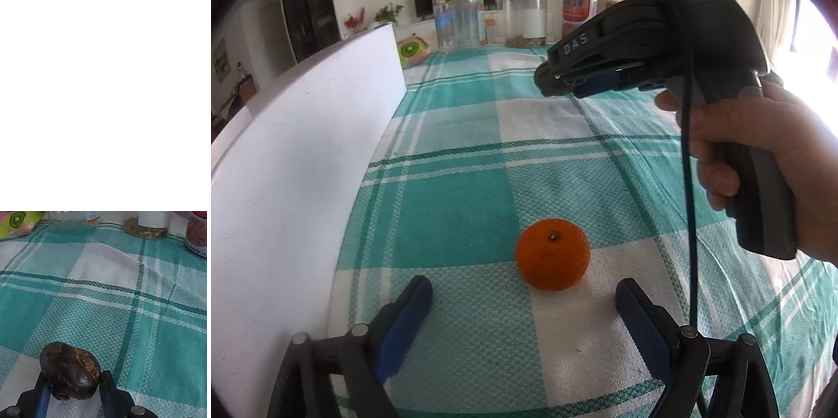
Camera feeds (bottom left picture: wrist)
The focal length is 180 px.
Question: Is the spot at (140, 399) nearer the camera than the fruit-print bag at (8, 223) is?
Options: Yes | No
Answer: Yes

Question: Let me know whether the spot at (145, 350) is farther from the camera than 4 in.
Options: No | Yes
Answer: Yes

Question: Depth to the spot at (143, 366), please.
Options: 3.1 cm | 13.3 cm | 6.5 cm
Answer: 13.3 cm

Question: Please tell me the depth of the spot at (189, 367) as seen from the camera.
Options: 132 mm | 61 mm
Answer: 132 mm

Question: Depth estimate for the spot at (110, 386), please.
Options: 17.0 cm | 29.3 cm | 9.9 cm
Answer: 9.9 cm

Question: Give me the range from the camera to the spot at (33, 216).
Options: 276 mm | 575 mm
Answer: 276 mm

